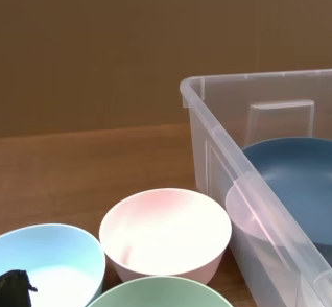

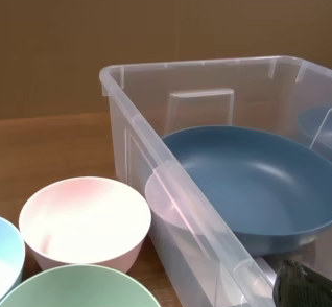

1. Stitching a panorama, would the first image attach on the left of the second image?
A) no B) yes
B) yes
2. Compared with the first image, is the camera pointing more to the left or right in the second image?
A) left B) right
B) right
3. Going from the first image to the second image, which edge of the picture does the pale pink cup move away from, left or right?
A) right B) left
A) right
